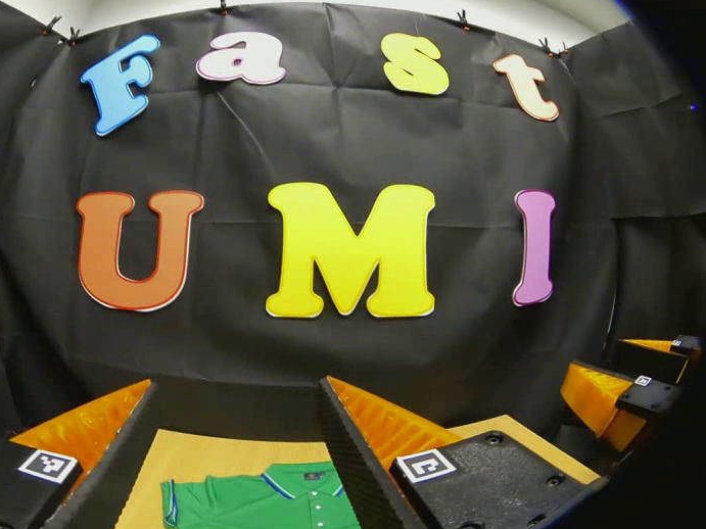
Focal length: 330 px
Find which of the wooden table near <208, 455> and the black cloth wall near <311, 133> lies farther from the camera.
That's the black cloth wall.

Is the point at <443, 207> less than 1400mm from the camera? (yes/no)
yes

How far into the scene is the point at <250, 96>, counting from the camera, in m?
Estimated at 0.610m.

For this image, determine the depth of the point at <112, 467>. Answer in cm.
Close to 5.9cm.

